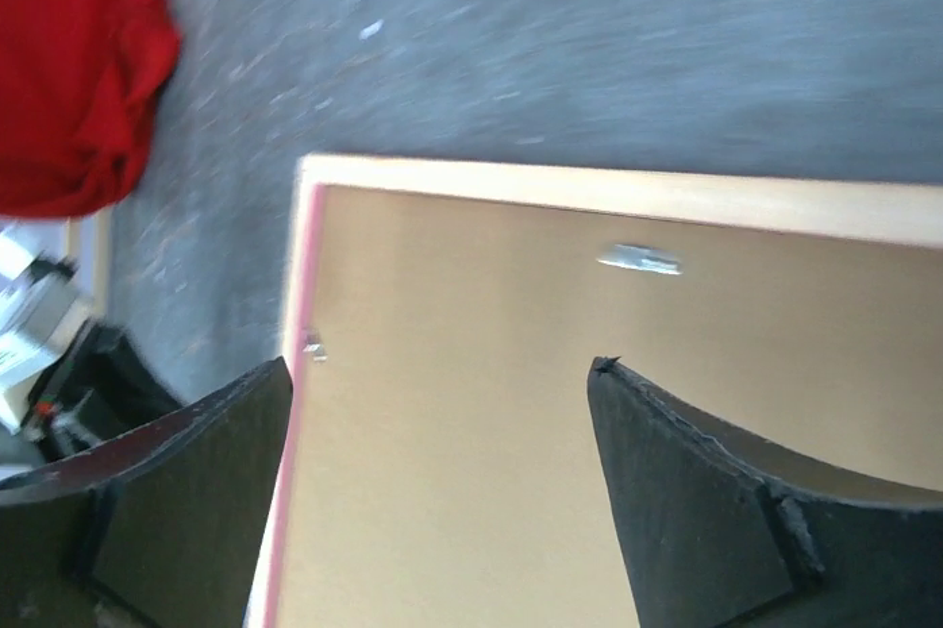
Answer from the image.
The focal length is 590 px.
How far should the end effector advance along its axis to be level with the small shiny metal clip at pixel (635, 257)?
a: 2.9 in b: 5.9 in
a: 2.9 in
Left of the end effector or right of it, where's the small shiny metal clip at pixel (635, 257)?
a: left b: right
b: right
